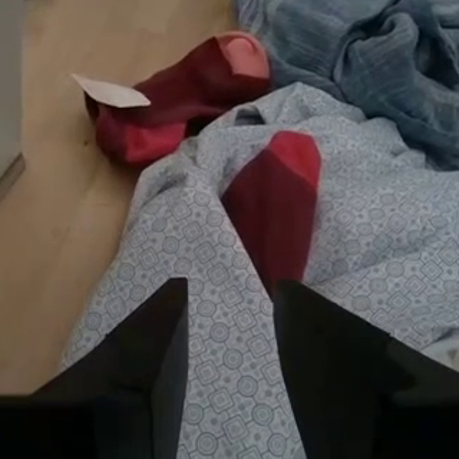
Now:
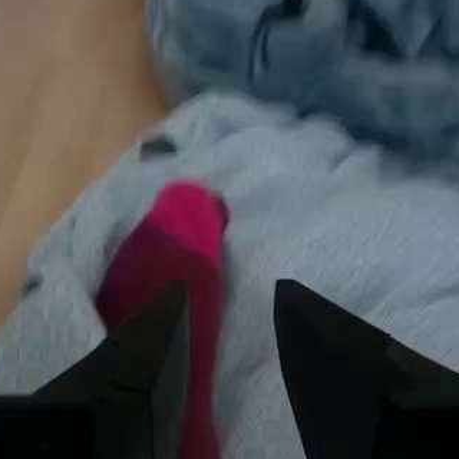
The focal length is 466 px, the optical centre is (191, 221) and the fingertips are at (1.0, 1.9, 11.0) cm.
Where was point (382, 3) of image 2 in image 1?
[446, 38]
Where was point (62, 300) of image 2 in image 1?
[203, 193]
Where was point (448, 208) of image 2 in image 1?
out of view
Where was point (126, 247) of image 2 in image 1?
[248, 167]
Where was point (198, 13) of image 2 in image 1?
[295, 19]
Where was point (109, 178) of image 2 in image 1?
[214, 128]
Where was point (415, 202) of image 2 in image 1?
out of view
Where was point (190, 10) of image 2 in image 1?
[288, 15]
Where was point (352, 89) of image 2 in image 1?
[417, 97]
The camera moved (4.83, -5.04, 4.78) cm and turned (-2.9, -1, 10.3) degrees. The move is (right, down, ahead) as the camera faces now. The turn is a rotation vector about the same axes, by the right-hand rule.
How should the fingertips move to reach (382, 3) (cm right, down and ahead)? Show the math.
Match in image 1: (446, 38)
Lens distortion: small
Corrected for the turn = (446, 38) rotated by (2.9, 1, -10.3) degrees = (423, -37)
Shift in x = 423 − 382 = 41 px
Pixels from centre = 423 − 191 = 232 px
Depth = (focal length × move right − pixels from centre × move ahead) / shift = (466 × 4.83 − 232 × 4.78) / 41 = (2250.78 − 1108.96) / 41 = 1141.82 / 41 = 27.8 cm
Right of the camera ≈ 11.5 cm
Down from the camera ≈ -13.2 cm
From the fingertips = (right, down, depth) − fingertips = (11.5, -13.2, 27.8) − (1.0, 1.9, 11.0) = (10.5, -15.1, 16.8) cm
Between the fingers? no
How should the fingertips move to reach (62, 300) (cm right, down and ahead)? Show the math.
Match in image 1: (203, 193)
Lens distortion: small
Corrected for the turn = (203, 193) rotated by (2.9, 1, -10.3) degrees = (204, 167)
Shift in x = 204 − 62 = 142 px
Pixels from centre = 204 − 191 = 13 px
Depth = (focal length × move right − pixels from centre × move ahead) / shift = (466 × 4.83 − 13 × 4.78) / 142 = (2250.78 − 62.14) / 142 = 2188.64 / 142 = 15.4 cm
Right of the camera = (x − centre x) × depth / focal length = (62 − 191) × 15.4 / 466 = -4.3 cm
Down from the camera = (y − centre y) × depth / focal length = (300 − 221) × 15.4 / 466 = 2.6 cm
From the fingertips = (right, down, depth) − fingertips = (-4.3, 2.6, 15.4) − (1.0, 1.9, 11.0) = (-5.3, 0.7, 4.4) cm
Between the fingers? no
